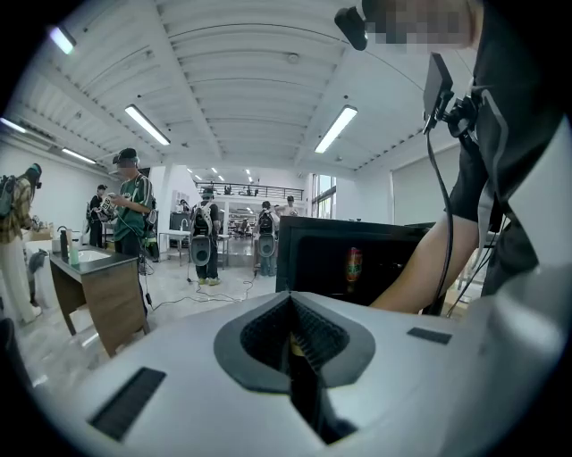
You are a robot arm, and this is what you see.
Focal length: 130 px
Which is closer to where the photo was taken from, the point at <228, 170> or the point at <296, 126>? the point at <296, 126>
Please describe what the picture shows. A fisheye view over a grey gripper shows a person reaching towards a black box in a bright white room, with several other people standing in the background.
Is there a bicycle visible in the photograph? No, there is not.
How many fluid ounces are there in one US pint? There are 16 US fluid ounces in one US pint.
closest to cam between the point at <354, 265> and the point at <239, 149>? the point at <354, 265>
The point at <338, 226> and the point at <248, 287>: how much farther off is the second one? 1.85 m
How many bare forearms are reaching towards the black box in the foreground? One forearm.
